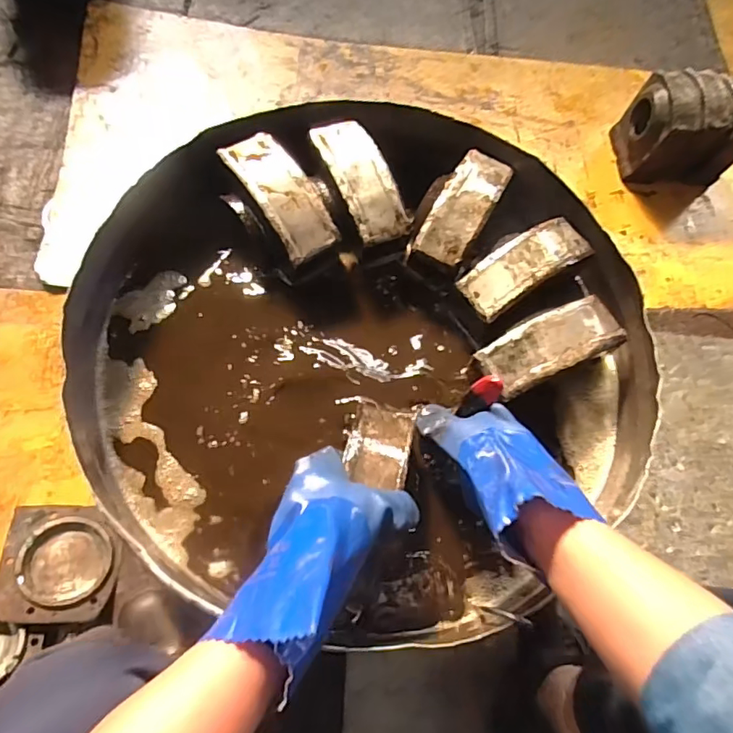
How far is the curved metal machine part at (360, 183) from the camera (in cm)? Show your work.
Edges: (332, 123), (391, 241)
Physical size ≈ 15.5 cm
Size in pixels = √((391 - 332)² + (241 - 123)²) = 132 px
Focal length ≈ 530 px
Depth = focal length · physical size / size in pixels = 530 · 15.5 / 132 = 62.2 cm
